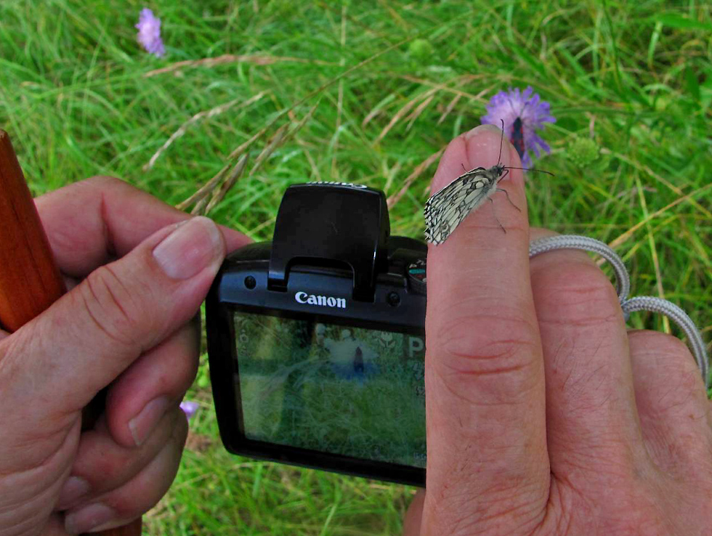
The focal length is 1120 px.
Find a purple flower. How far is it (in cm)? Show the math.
Pixel: (526, 116)
Endpoints: (503, 91), (539, 154)
Size in the image = sqrt((539 - 503)^2 + (154 - 91)^2) = 73 px
Real size: about 2.6 cm
Distance from the camera = focal length * real size / size in the image = 1120 * 2.6 / 73 = 39.9 cm
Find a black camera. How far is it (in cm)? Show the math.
Pixel: (323, 339)
Endpoints: (317, 182), (330, 470)
Size in the image = sqrt((330 - 317)^2 + (470 - 182)^2) = 288 px
Real size: about 8.4 cm
Distance from the camera = focal length * real size / size in the image = 1120 * 8.4 / 288 = 32.7 cm
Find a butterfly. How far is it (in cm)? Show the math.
Pixel: (463, 199)
Endpoints: (426, 231), (504, 165)
Size in the image = sqrt((504 - 426)^2 + (231 - 165)^2) = 102 px
Real size: about 2.6 cm
Distance from the camera = focal length * real size / size in the image = 1120 * 2.6 / 102 = 28.5 cm
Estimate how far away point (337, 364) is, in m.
0.324
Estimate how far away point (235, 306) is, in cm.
32.6
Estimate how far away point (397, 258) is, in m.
0.319
